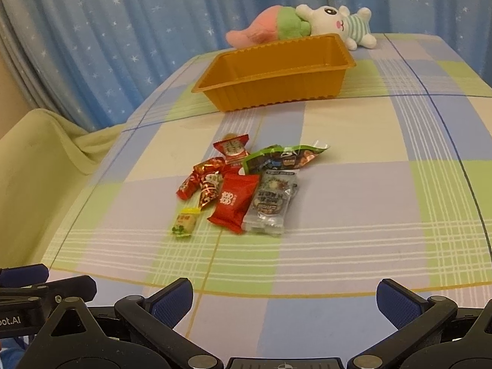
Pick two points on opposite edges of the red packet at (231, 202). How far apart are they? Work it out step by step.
Actual span ≈ 6.3 cm
Endpoints: (224, 226), (240, 175)
Apparent span = √((240 - 224)² + (226 - 175)²) = 53 px
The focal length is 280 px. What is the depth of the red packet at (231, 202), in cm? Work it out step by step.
Depth = focal length · actual span / apparent span = 280 · 6.3 / 53 = 33.3 cm
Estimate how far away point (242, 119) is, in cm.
46.5
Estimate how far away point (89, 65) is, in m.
0.891
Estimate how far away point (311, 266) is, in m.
0.267
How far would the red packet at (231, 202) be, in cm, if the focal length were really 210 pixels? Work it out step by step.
Depth = focal length · actual span / apparent span = 210 · 6.3 / 53 = 25.0 cm
